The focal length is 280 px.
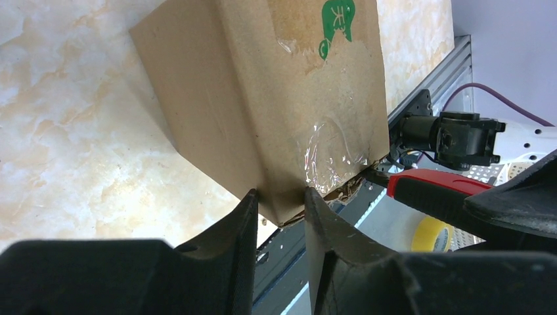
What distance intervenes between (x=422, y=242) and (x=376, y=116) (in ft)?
1.913

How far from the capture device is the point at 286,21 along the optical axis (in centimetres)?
11.9

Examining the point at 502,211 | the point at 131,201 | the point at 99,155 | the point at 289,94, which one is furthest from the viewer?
the point at 131,201

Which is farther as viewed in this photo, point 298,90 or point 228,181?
point 228,181

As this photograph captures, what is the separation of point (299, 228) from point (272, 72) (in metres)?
0.326

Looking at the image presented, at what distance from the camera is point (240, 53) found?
113 mm

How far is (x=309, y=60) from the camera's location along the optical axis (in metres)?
0.130

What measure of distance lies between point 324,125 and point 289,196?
40 millimetres

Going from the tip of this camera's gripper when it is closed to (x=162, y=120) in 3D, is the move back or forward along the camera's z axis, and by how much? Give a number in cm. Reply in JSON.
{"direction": "forward", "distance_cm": 11.9}

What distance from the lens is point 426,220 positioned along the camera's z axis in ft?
2.176

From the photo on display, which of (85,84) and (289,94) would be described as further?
(85,84)

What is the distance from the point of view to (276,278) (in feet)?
1.329

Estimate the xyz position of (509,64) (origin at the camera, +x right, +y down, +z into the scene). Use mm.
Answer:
(501, -206, 621)

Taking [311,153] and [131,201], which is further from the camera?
[131,201]

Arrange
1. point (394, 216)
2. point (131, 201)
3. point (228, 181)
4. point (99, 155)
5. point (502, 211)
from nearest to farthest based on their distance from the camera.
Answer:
point (502, 211)
point (228, 181)
point (99, 155)
point (131, 201)
point (394, 216)

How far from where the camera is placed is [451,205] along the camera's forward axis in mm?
125

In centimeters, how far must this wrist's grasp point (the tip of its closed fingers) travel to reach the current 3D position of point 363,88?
7.1

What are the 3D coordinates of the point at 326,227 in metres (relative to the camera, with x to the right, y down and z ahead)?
(0.014, 0.023, 0.094)

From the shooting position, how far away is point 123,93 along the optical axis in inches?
9.59

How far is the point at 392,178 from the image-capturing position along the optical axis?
151 millimetres

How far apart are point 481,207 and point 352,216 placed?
1.306ft

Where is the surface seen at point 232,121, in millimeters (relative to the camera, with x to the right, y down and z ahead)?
(-24, -17, 135)

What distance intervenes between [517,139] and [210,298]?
0.497 meters

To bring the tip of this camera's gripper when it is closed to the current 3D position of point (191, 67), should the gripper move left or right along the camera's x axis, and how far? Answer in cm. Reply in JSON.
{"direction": "left", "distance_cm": 4.9}

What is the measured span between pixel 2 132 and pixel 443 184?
0.941ft

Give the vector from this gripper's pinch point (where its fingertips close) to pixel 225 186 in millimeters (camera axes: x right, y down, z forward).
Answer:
(-38, 0, 38)

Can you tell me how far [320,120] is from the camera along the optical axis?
14.1 cm
